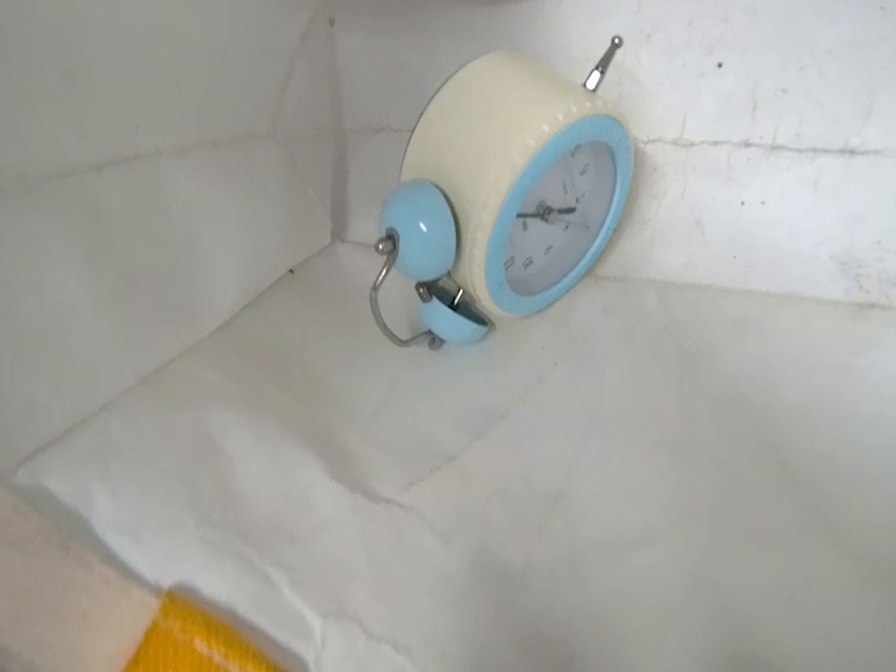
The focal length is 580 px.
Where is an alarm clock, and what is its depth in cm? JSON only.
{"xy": [503, 207], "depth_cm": 19.2}
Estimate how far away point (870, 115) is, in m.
0.208
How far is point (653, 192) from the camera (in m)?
0.240
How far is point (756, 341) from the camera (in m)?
0.218
